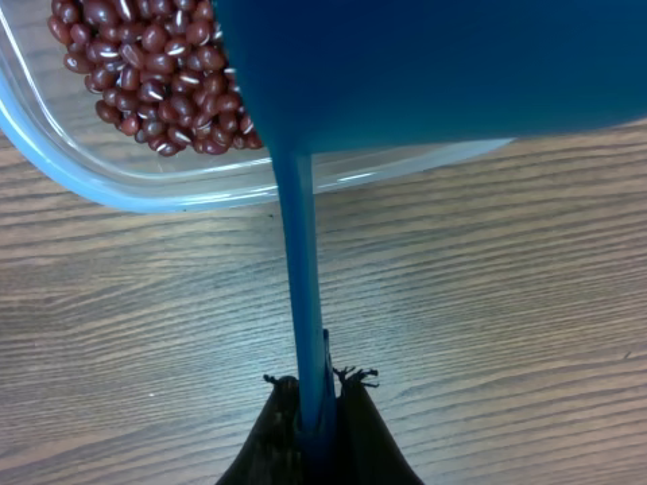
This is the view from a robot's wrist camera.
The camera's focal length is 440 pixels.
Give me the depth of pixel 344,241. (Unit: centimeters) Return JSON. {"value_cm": 20.9}
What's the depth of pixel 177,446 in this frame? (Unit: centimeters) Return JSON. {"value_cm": 26.0}
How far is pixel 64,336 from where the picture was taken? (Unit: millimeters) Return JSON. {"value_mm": 227}
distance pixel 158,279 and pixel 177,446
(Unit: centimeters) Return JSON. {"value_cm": 11.3}
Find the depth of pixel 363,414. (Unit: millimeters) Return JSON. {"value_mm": 73}
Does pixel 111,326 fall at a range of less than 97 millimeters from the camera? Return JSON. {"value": false}
